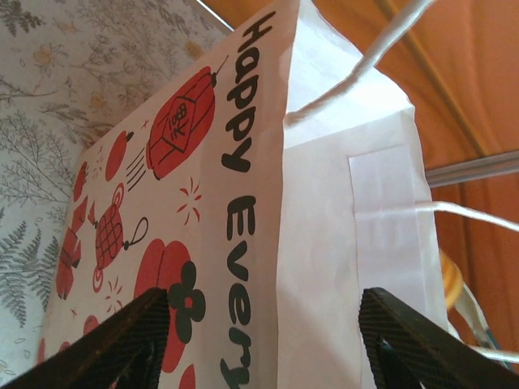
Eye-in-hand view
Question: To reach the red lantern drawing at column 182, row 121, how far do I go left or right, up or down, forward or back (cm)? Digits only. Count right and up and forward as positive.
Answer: -4.2, 3.3, 8.9

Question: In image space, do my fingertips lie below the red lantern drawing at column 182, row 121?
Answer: yes

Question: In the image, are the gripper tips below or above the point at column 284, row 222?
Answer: below

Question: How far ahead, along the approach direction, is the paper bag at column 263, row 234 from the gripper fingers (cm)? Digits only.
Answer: 1.1

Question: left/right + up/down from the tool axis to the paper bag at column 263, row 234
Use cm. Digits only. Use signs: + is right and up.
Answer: -0.1, 1.7

